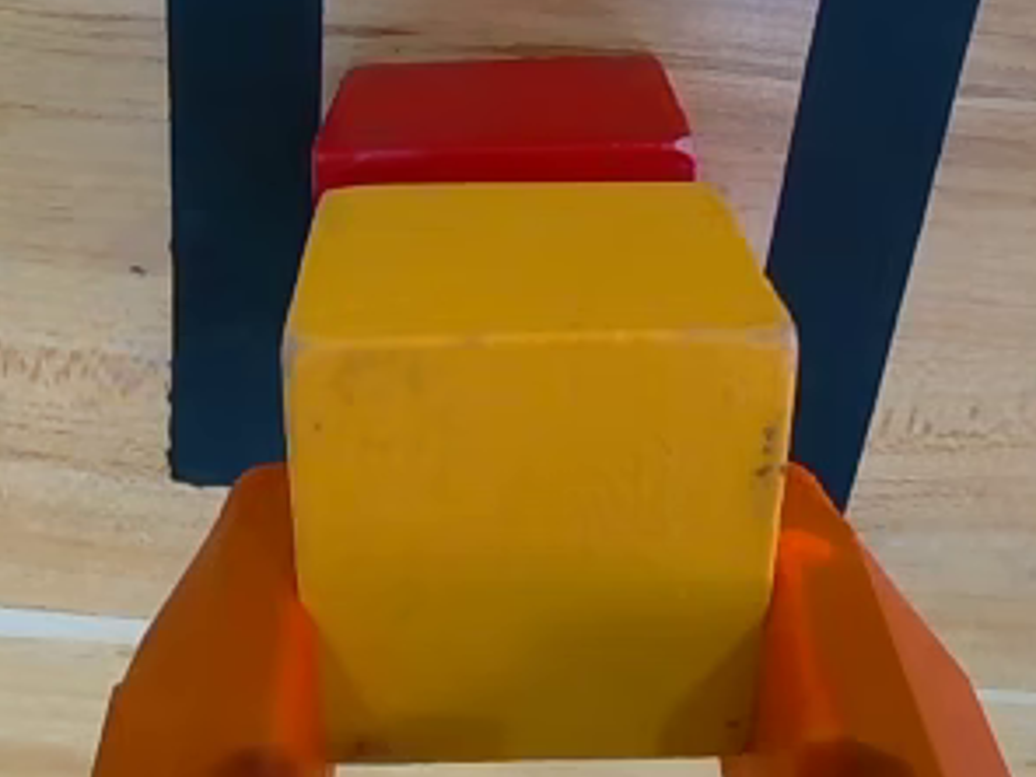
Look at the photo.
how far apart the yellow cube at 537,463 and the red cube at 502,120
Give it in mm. approx. 55 mm
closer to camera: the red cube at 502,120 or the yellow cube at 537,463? the yellow cube
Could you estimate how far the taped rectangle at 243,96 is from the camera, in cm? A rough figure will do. approx. 18 cm
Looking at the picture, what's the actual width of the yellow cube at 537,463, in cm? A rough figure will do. approx. 4 cm
